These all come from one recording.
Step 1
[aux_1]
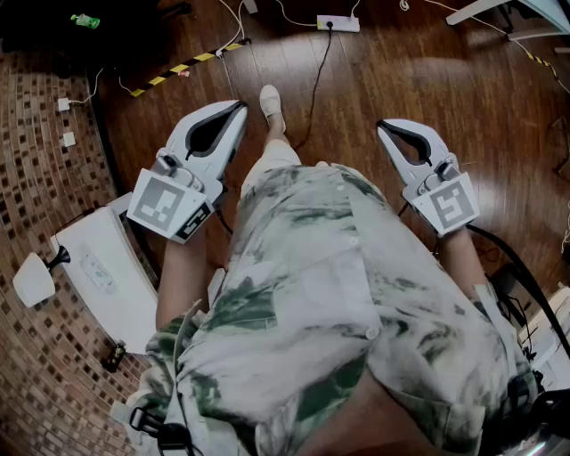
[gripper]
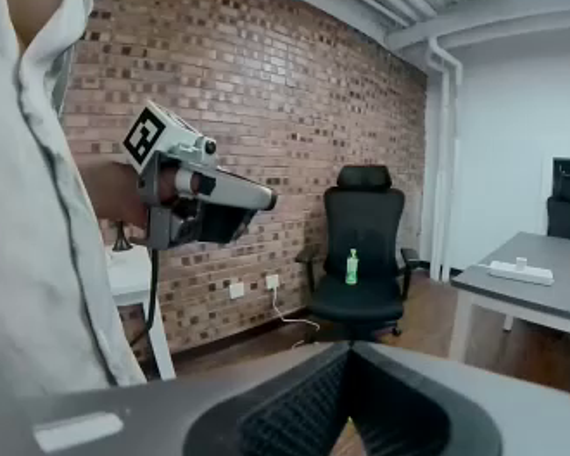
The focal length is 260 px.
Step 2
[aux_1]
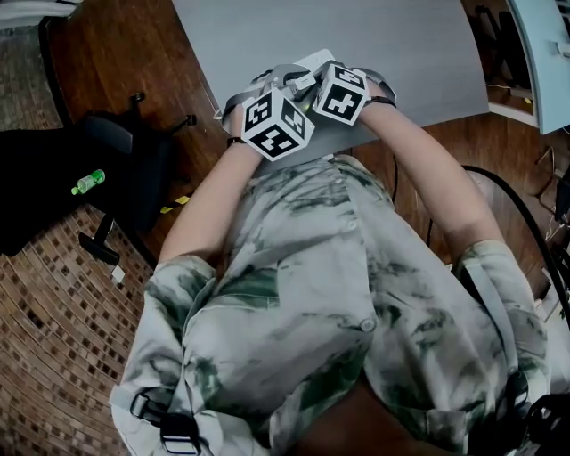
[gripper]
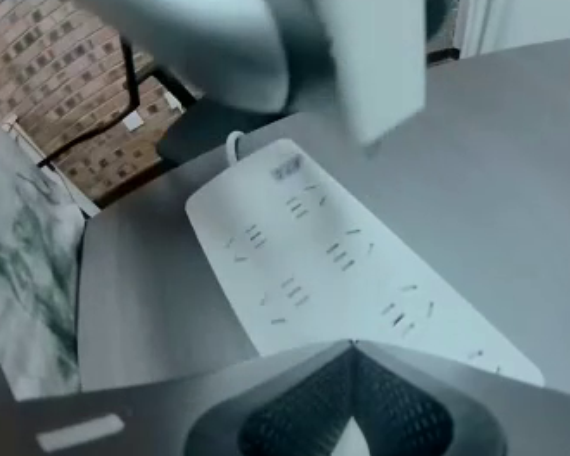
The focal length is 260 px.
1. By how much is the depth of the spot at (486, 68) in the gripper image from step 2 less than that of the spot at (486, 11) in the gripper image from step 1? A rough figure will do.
3 ft
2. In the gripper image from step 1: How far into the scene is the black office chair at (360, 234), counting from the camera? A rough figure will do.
5 ft
